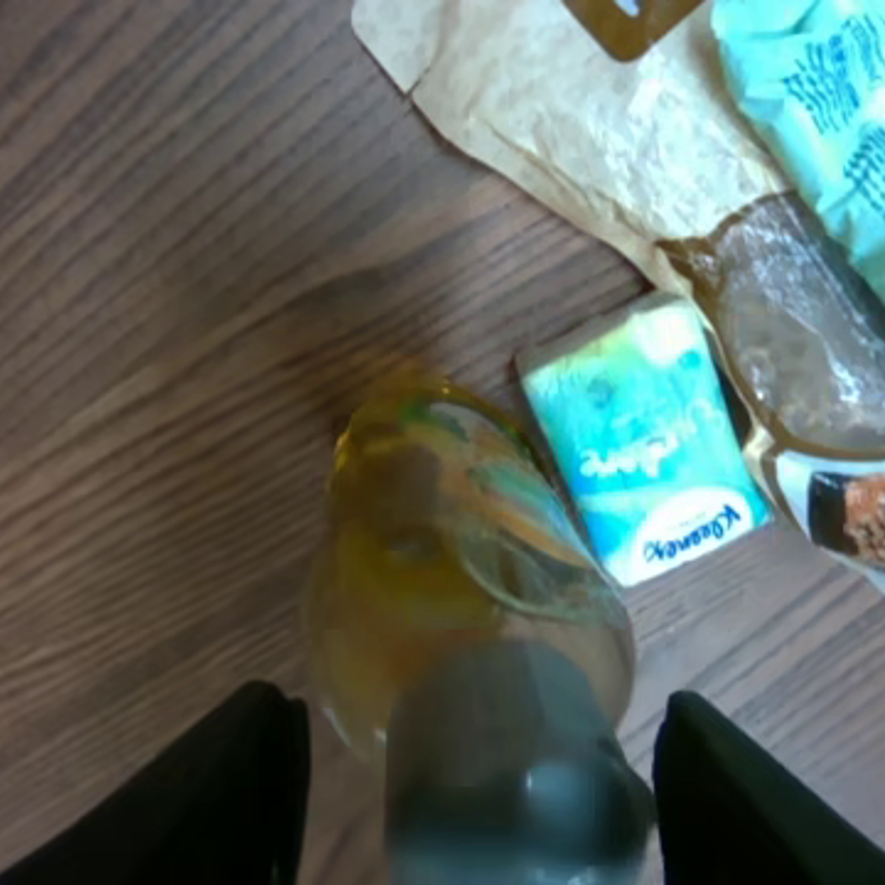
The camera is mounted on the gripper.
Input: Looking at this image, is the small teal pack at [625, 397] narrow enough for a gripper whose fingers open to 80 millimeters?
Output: yes
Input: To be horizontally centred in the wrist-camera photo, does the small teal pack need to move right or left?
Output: left
